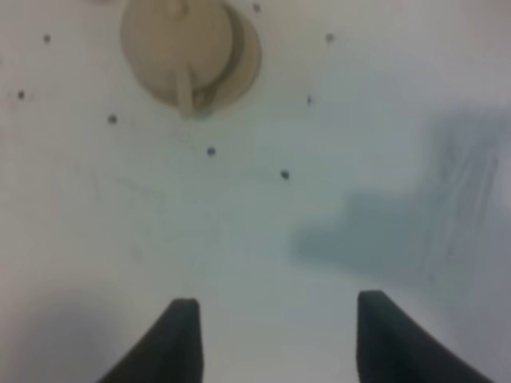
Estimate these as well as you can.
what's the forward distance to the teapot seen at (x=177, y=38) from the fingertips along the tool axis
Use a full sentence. Measured along the approach axis, the fingertips are short of the teapot seen at (x=177, y=38) by 27.5 cm.
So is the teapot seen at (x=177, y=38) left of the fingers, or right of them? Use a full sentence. Compared with the jaws, the teapot seen at (x=177, y=38) is off to the left.
